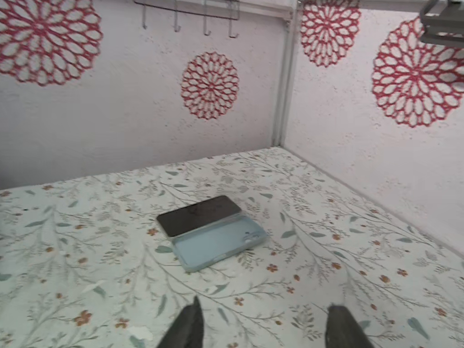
The approach-axis offset between the TCP and the empty pale blue case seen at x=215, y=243 is 12.6 inches.
The TCP must translate sideways to align with the empty pale blue case, by 3.4 inches to the left.
